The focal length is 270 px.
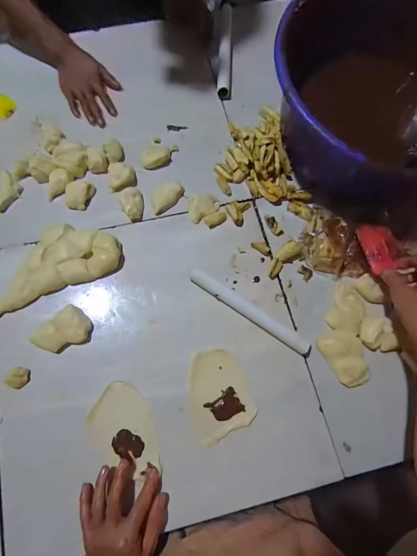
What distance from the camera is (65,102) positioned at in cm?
59.2

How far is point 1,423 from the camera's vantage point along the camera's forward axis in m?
0.357

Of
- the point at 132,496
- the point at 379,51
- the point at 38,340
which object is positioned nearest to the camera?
the point at 132,496

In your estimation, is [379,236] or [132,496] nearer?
[132,496]

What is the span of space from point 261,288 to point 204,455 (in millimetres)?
288

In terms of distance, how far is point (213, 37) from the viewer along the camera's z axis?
0.676 m

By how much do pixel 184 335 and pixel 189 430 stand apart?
149 mm

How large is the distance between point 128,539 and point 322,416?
32.6 cm

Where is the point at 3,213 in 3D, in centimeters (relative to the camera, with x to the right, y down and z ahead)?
(-38.7, -11.8, 49.5)

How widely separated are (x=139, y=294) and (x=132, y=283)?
0.079ft

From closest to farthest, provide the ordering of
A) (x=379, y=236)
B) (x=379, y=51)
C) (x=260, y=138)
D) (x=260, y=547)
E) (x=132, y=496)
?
(x=260, y=547) → (x=132, y=496) → (x=379, y=236) → (x=260, y=138) → (x=379, y=51)

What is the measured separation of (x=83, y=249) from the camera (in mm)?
457

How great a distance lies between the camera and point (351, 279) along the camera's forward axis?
0.494 m

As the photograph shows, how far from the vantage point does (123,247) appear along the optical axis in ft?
1.562

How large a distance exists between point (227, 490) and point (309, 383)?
20.9 cm

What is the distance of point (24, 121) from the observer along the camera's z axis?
57.2cm

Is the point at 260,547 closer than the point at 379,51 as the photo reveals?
Yes

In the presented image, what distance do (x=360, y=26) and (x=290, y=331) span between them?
65.0cm

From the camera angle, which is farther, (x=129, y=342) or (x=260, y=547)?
(x=129, y=342)

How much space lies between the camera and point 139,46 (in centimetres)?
59.1

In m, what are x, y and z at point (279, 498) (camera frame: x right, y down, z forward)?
(0.107, 0.330, 0.369)

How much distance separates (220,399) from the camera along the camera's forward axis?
1.337 ft

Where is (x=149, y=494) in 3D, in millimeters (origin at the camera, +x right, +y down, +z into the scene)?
(-82, 305, 335)
